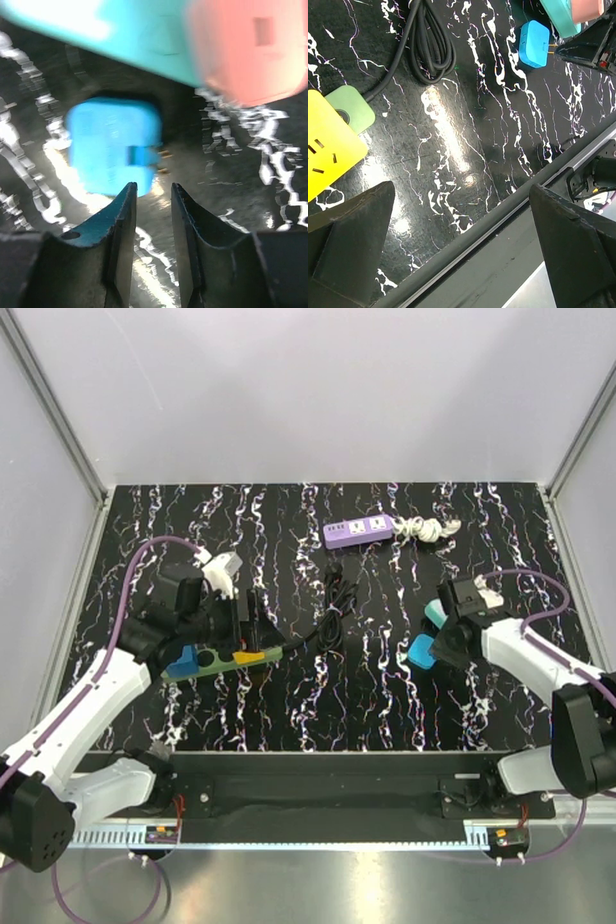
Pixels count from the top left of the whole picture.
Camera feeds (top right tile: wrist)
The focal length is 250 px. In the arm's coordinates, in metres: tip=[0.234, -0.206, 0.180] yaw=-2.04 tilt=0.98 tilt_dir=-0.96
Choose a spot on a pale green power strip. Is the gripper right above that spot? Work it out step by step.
Pale green power strip: at (352, 109)
Where the gripper would land: (378, 167)
Gap right in the picture: about -0.033 m
Gap up in the picture: about 0.059 m
Picture right, in the arm's axes = (cos(yaw), sin(yaw)) = (cos(-2.04), sin(-2.04)) = (-0.452, -0.892)
Picture up, in the arm's axes = (-sin(yaw), cos(yaw)) = (0.892, -0.452)
Move = gap right * picture right + gap up * picture up = -0.033 * (-0.452, -0.892) + 0.059 * (0.892, -0.452) = (0.068, 0.003) m
New position = tip + move = (0.234, -0.206) + (0.068, 0.003) = (0.302, -0.203) m
Distance to move = sqrt(0.068^2 + 0.003^2) = 0.068 m
Lined up (within 0.02 m)? 0.068 >= 0.02, so no
